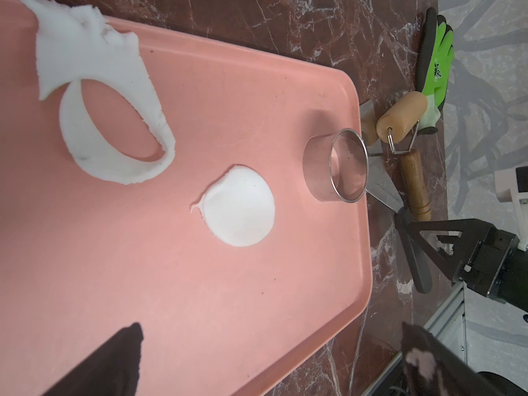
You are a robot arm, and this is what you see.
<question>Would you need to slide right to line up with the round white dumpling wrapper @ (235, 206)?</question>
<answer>No</answer>
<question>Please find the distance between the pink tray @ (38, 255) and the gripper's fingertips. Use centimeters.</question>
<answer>13.1</answer>
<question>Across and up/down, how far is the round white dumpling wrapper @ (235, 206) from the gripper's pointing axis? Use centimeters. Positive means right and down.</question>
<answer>[-2.7, +2.1]</answer>
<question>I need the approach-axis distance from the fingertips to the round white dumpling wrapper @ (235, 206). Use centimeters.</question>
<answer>12.4</answer>
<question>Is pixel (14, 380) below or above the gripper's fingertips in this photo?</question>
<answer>Below</answer>
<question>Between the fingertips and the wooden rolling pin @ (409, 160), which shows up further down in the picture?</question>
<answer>The fingertips</answer>
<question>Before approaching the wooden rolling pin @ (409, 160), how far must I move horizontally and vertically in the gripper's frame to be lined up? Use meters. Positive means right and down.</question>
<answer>[+0.211, +0.054]</answer>
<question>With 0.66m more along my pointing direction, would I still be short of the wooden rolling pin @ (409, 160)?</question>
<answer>No</answer>
